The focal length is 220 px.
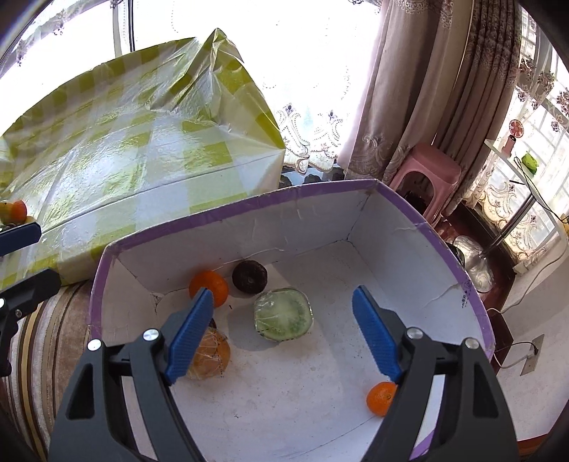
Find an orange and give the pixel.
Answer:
[213,286]

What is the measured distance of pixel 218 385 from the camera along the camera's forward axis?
0.610 feet

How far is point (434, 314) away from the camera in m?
0.201

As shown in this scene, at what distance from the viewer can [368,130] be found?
884 mm

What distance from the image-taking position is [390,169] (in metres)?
0.990

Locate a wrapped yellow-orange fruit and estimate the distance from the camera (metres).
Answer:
(213, 354), 0.176 metres

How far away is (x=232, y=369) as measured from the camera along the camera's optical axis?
0.658 feet

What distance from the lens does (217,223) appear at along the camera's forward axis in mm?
196

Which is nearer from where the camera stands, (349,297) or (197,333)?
(197,333)

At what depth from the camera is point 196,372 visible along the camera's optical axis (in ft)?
0.541

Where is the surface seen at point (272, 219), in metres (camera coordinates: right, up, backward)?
(-0.011, 0.015, -0.228)

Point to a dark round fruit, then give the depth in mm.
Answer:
(250, 276), 248 mm

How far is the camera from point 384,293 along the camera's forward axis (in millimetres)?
270

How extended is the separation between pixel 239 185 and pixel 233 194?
14 millimetres

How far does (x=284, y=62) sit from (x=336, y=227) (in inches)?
29.28

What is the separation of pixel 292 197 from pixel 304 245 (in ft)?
0.310

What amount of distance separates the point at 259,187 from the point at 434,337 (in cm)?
27.0

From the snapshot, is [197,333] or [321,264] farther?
[321,264]

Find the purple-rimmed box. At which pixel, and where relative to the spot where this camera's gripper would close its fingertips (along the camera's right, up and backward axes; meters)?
(420, 227), offset (0.150, 0.043, -0.080)

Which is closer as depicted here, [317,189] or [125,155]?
[317,189]

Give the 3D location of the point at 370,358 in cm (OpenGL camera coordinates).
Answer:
(10.3, -14.8, -21.5)
